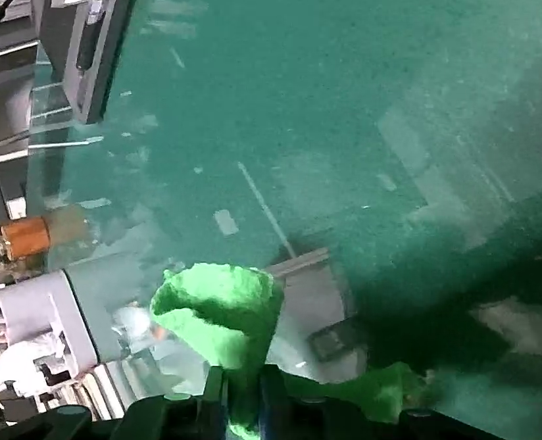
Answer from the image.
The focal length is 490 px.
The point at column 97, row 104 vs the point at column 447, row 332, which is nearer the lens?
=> The point at column 447, row 332.
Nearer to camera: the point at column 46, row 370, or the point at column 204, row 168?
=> The point at column 204, row 168.
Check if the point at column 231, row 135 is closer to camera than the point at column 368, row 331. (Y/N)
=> N.
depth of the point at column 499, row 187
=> 129 mm.
